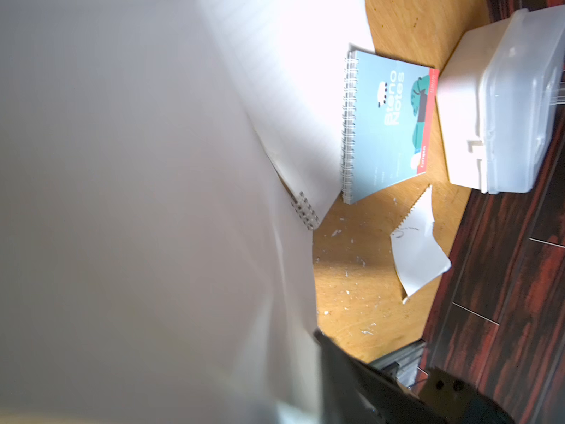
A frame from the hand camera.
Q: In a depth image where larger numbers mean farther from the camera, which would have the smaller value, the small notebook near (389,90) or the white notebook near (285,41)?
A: the white notebook
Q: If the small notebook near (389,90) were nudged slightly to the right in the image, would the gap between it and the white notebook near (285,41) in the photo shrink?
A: no
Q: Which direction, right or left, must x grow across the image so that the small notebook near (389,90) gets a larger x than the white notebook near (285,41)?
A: right
